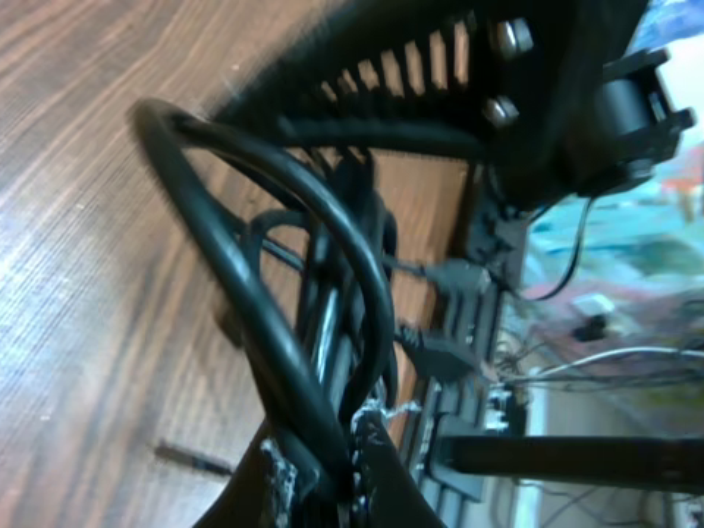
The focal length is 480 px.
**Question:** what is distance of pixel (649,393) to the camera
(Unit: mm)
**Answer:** 1534 millimetres

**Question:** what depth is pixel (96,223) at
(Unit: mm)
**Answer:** 260 millimetres

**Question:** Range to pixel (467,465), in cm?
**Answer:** 32.6 centimetres

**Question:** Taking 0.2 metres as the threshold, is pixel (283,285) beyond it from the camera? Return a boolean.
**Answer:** true

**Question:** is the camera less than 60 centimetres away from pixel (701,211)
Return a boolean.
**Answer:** false

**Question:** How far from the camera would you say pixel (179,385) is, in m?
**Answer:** 0.261 metres

